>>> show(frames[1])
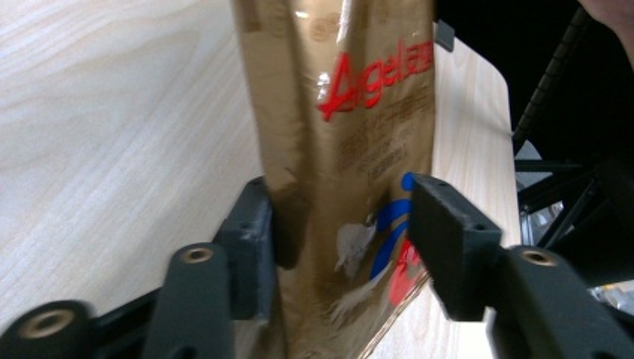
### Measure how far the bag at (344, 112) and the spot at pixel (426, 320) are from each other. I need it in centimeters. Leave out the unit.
11.7

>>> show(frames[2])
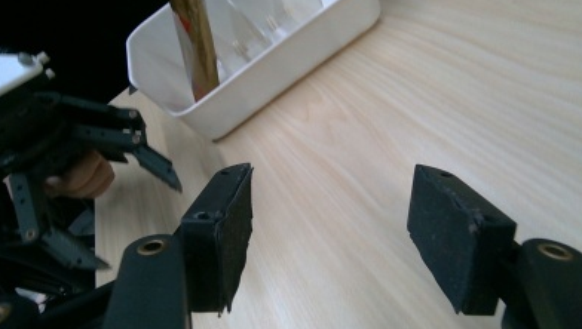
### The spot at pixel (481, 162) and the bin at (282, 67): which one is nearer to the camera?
spot at pixel (481, 162)

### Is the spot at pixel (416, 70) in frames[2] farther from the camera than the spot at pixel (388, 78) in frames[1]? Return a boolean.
True

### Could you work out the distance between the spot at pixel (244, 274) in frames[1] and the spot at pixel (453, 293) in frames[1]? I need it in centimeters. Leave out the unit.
4.8

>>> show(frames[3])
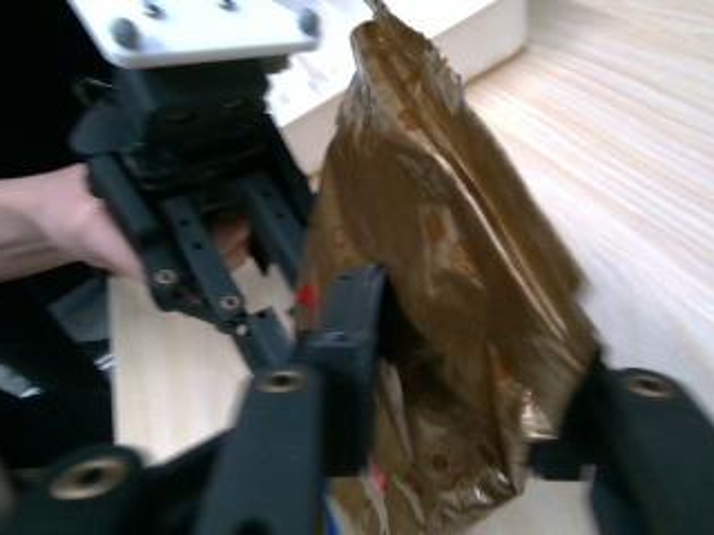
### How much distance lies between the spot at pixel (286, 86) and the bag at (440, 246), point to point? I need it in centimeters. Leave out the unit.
38.9

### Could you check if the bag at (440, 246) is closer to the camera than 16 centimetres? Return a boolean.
True

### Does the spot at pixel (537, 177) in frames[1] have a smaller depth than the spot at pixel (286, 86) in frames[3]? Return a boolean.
False

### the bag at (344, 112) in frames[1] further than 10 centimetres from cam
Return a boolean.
False

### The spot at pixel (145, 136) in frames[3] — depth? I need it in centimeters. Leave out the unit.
17.4

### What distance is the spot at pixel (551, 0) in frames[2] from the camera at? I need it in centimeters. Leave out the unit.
23.1

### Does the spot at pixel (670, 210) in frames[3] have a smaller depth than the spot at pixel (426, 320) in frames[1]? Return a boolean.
False

